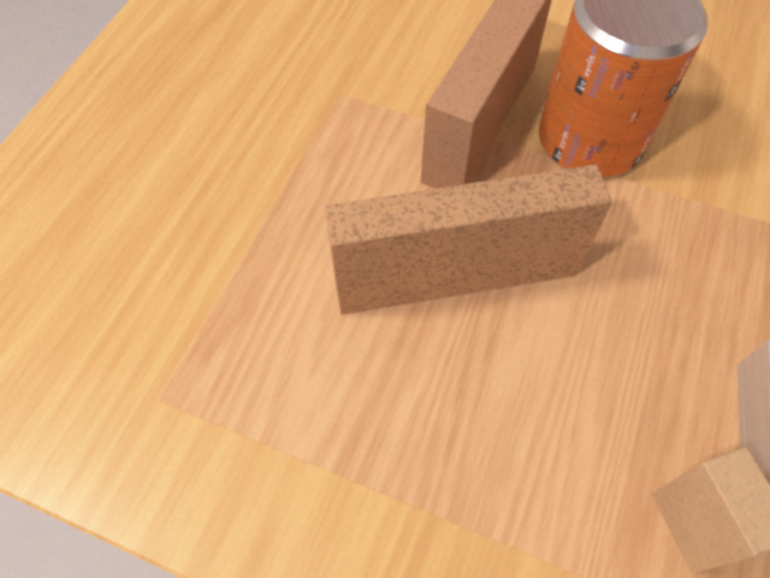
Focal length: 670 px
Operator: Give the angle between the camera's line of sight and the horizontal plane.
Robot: 61 deg
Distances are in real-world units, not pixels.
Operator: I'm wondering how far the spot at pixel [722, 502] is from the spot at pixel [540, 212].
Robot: 15.7 cm
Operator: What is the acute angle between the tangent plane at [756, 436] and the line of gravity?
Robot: 0 deg
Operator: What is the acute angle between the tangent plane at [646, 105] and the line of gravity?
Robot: 0 deg
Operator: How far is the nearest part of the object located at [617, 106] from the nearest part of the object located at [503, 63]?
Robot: 2.3 cm
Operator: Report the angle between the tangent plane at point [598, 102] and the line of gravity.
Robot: 0 deg
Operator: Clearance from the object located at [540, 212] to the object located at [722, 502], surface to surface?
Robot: 13.2 cm
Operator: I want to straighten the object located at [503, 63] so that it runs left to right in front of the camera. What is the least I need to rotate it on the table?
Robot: 63 deg
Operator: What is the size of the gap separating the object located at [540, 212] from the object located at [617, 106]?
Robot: 5.4 cm
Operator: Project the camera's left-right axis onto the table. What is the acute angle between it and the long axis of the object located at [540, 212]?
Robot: 10 deg
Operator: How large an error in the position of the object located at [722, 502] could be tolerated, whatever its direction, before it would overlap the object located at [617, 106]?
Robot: 19.9 cm
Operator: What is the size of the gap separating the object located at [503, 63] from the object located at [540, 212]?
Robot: 4.5 cm
